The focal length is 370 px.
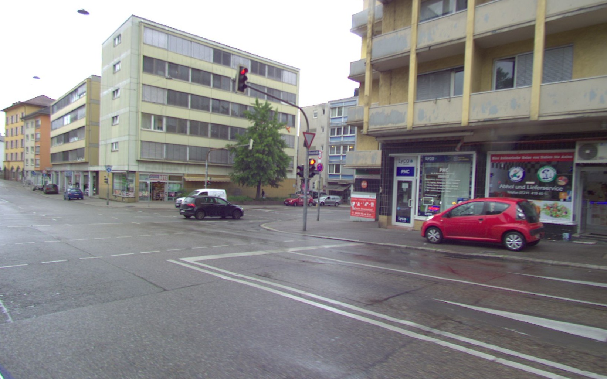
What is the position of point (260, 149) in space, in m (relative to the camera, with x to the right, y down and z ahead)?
(-4.82, -4.36, 41.32)

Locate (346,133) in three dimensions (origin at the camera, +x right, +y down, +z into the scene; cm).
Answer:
(639, -818, 5523)

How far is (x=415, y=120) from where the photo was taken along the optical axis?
14241 mm

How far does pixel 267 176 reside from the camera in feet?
139

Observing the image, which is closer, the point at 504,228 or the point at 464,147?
the point at 504,228

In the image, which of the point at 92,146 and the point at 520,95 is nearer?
the point at 520,95

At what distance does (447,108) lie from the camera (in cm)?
1341

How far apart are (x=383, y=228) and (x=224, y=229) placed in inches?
285

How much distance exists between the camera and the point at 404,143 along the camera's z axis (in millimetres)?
16243

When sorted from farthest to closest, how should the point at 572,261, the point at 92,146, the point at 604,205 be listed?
the point at 92,146
the point at 604,205
the point at 572,261

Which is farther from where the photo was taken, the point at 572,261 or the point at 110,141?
the point at 110,141

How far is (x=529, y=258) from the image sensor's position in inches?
381

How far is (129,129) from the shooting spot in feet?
127

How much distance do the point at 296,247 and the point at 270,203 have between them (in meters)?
34.1

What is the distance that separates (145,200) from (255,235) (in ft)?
100

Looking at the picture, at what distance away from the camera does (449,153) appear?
14.9m

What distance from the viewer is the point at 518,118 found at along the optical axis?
11827mm

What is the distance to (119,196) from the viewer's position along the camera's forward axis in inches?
1612

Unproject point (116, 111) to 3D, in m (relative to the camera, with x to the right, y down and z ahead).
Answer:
(-21.50, -8.72, 41.71)

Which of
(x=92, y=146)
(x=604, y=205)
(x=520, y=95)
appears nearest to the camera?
(x=520, y=95)

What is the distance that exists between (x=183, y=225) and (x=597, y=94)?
55.2ft

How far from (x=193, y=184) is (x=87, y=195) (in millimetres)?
21493

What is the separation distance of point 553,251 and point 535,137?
4.38 meters
